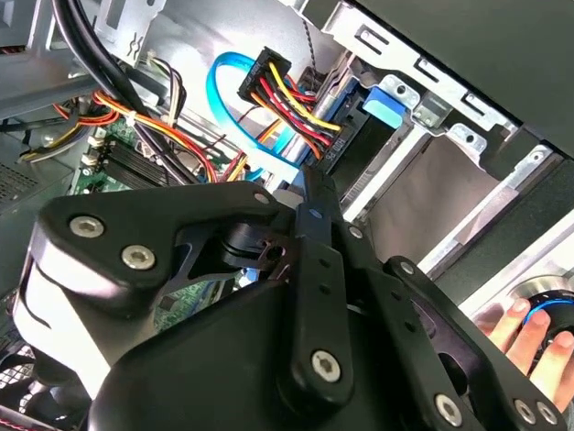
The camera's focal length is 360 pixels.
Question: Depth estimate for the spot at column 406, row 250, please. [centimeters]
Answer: Approx. 23.8 cm.

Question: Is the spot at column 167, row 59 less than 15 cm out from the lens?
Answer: No.

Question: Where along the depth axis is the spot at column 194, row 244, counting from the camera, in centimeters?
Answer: Approx. 9.9 cm.

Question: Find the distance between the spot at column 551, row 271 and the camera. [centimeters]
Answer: Approx. 35.3 cm.

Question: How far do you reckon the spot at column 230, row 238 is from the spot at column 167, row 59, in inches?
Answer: Approx. 9.8 in.

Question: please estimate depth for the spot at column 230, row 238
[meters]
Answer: Approx. 0.109 m.

